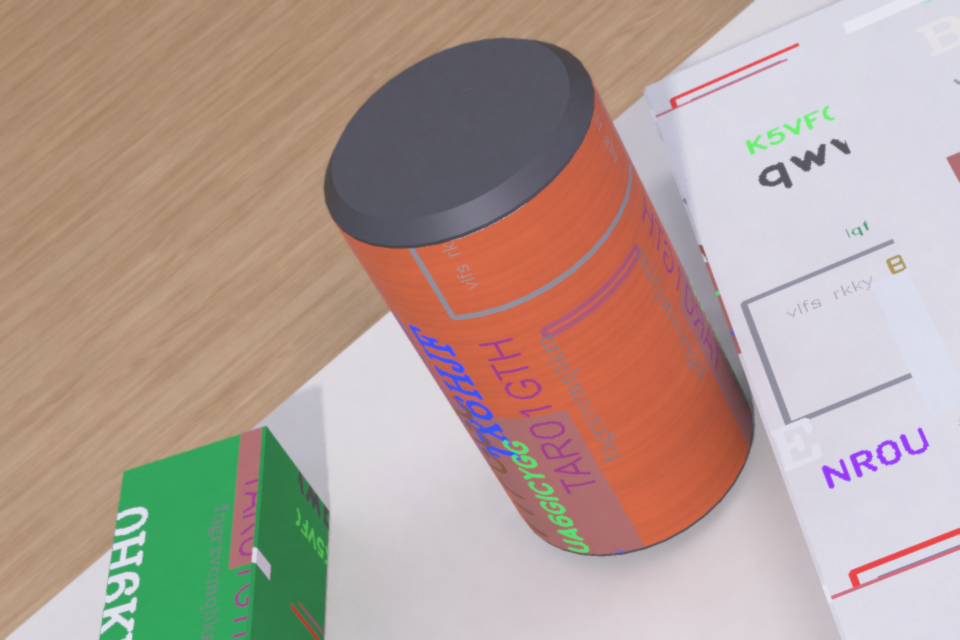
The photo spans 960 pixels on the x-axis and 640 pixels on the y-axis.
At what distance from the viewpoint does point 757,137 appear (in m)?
0.543

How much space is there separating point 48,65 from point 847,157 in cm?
217.0

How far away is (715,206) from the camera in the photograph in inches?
20.88

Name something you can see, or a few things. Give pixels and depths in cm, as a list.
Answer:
- can (542, 293): 44.2 cm

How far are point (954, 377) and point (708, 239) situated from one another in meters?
0.088

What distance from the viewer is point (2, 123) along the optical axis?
2.520 metres

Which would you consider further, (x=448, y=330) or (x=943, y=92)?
(x=943, y=92)

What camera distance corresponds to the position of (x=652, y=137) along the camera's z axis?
61.6cm

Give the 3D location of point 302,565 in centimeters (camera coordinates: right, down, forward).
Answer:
(-4.7, 6.5, 52.9)

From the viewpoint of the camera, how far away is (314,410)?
593 millimetres

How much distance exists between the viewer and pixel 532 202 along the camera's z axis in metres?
0.427

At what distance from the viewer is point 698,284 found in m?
0.563

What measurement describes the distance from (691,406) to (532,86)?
0.090 metres

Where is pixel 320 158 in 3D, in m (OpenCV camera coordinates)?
(-0.173, -0.175, 2.186)

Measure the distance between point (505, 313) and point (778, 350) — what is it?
3.12 inches

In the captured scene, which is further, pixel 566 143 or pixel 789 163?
pixel 789 163

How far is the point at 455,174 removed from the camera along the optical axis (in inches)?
17.14

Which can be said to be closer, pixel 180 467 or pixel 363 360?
pixel 180 467
